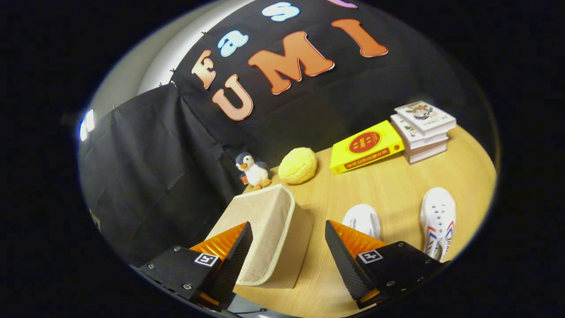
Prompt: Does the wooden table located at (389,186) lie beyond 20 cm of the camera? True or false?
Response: true

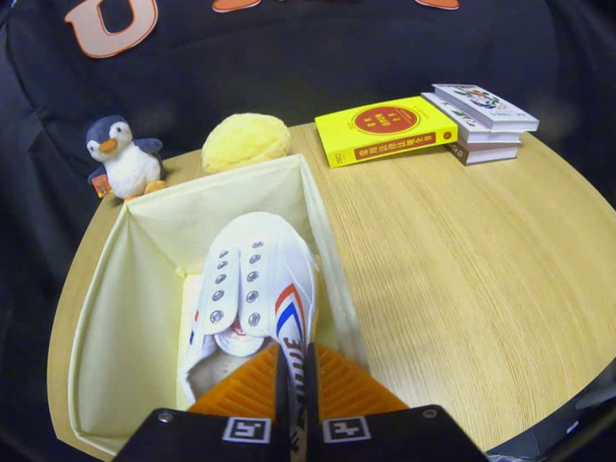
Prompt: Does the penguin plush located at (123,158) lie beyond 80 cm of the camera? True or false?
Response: false

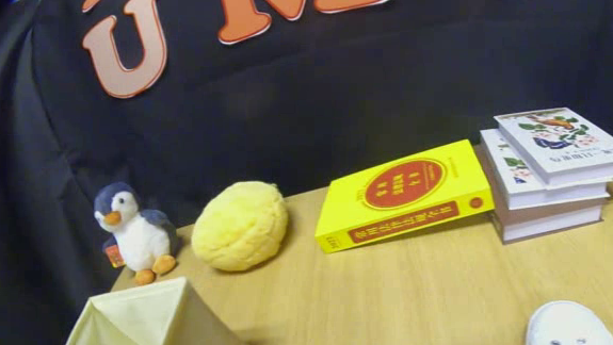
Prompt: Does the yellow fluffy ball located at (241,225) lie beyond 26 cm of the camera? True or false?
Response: true

